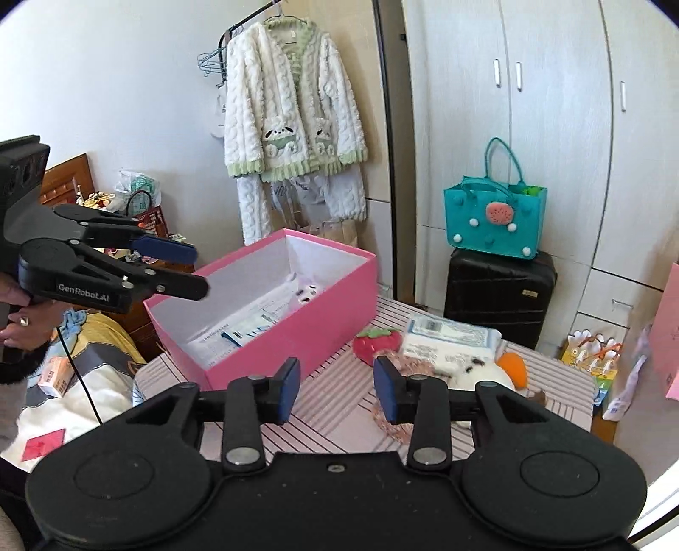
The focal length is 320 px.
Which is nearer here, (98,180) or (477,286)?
(477,286)

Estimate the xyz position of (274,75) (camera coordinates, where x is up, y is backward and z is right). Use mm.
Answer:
(736, -870, -206)

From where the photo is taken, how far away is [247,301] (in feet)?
1.737

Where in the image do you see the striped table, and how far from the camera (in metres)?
[340,407], 0.352 metres

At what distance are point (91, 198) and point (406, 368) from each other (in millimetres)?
1316

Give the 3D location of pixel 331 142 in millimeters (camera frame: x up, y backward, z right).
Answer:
(588, -1134, -18)

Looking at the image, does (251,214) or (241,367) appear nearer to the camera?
(241,367)

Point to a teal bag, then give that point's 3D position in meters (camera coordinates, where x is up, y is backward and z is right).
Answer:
(495, 221), at (0.200, -0.778, 0.437)

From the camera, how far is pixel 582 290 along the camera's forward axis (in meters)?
0.848

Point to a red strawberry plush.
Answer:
(376,344)

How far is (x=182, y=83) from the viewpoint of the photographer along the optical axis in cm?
112.8

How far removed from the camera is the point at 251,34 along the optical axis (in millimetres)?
765

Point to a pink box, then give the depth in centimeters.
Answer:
(297, 314), 34.2 centimeters

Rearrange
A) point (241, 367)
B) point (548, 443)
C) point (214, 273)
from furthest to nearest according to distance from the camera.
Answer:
1. point (214, 273)
2. point (241, 367)
3. point (548, 443)

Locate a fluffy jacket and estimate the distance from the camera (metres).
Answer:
[293,115], 0.960 metres

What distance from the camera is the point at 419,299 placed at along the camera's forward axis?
1.330m

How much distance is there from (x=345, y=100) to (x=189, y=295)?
111.3 cm

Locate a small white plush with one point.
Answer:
(308, 293)

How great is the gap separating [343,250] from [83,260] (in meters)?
0.362

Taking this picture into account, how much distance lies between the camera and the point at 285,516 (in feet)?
0.142

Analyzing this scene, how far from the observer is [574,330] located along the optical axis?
0.924 m

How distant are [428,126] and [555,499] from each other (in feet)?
3.657

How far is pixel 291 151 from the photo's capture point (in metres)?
1.009
